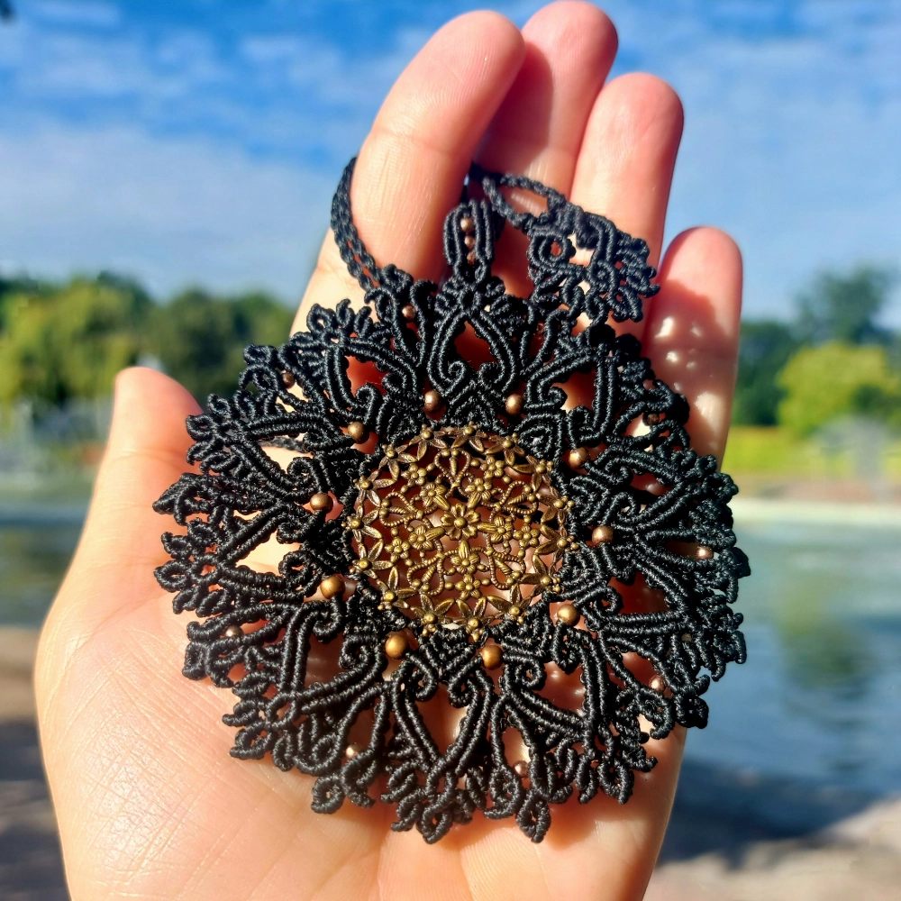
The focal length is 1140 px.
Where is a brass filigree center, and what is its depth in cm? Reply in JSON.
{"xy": [460, 528], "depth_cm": 17.0}
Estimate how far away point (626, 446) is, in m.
0.170
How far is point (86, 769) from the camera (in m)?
0.158
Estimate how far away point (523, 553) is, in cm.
17.0
